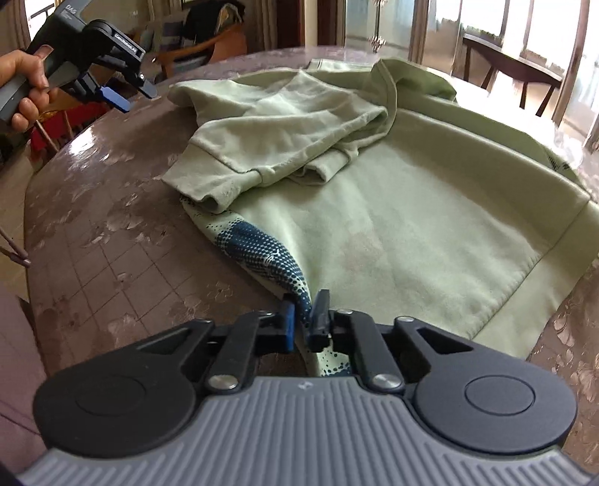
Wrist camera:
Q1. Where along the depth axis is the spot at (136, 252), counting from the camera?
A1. 200 mm.

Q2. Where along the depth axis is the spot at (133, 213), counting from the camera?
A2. 232 mm.

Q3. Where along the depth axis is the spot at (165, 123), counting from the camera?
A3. 361 mm.

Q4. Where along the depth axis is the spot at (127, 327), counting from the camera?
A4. 157 mm.

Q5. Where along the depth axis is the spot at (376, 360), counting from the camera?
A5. 65 mm.

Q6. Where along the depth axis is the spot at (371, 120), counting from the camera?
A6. 296 mm.

